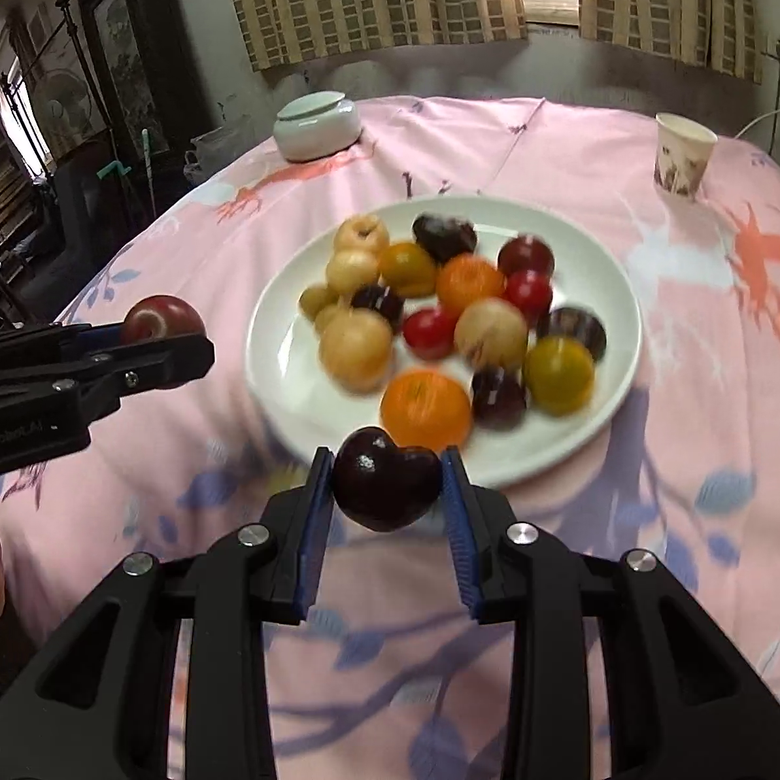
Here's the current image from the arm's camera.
width across the dark plum at <386, 486> (inches) = 1.3
range to the white plate (inches) = 9.4
closer: the dark plum at <386, 486> or the tomato at <527, 291> = dark plum
